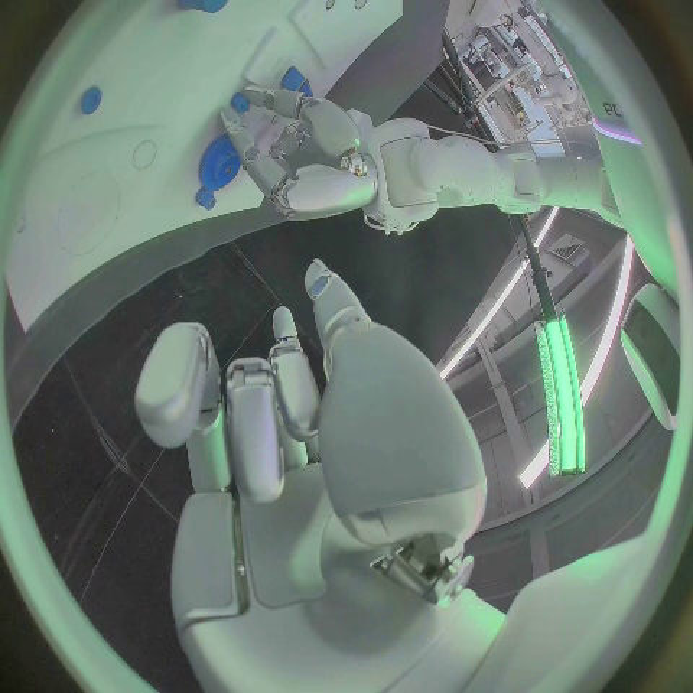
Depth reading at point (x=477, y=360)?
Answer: 8.0 ft
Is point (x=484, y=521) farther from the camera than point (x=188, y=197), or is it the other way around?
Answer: Point (x=484, y=521)
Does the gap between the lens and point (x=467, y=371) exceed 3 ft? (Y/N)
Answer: Y
